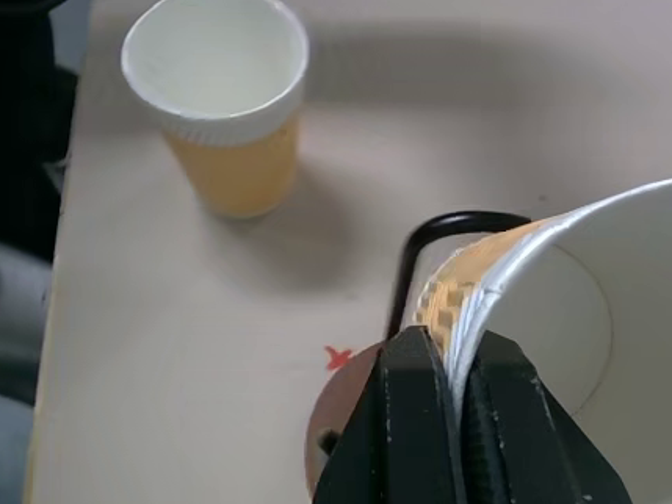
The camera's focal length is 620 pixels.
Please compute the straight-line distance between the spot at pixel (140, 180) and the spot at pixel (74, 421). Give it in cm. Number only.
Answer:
12.3
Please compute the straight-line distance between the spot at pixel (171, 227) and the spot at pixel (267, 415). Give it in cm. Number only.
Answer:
10.6
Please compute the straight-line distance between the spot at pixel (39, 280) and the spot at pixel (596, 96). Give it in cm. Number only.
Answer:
39.7
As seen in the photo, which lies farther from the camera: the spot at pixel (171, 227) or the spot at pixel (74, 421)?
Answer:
spot at pixel (171, 227)
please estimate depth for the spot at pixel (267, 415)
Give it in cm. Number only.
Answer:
27.2
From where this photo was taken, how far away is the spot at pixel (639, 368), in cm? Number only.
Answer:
13.9
